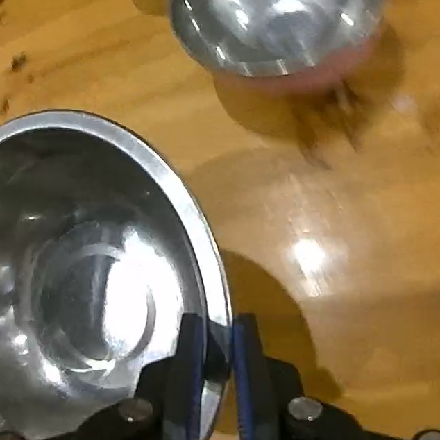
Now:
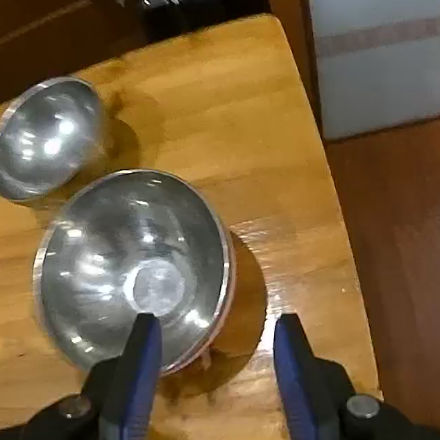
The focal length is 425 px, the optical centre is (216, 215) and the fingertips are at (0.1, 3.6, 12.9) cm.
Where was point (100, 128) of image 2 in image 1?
out of view
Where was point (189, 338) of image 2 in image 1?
[340, 48]
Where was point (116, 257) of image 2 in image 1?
out of view
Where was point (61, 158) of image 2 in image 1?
out of view
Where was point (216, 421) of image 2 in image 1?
[360, 165]
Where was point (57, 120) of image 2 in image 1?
out of view
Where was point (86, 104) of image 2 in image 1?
out of view
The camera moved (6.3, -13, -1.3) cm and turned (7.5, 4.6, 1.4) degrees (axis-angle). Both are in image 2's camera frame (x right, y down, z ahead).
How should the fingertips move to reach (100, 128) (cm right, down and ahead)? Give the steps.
Same point in image 1: out of view, so can't triangulate
Estimated depth ≈ 29.0 cm
Right of the camera ≈ -8.2 cm
Down from the camera ≈ -6.2 cm
Offset = (right, down, depth) − fingertips = (-8.2, -6.2, 29.0) − (0.1, 3.6, 12.9) = (-8.3, -9.8, 16.1) cm
Between the fingers? no
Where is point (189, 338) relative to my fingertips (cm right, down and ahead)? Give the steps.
Same point in image 1: (340, 48)
Lens distortion: too large to triangulate
Estimated depth ≈ 21.6 cm
Right of the camera ≈ -1.4 cm
Down from the camera ≈ 6.4 cm
Offset = (right, down, depth) − fingertips = (-1.4, 6.4, 21.6) − (0.1, 3.6, 12.9) = (-1.5, 2.8, 8.7) cm
Between the fingers? no
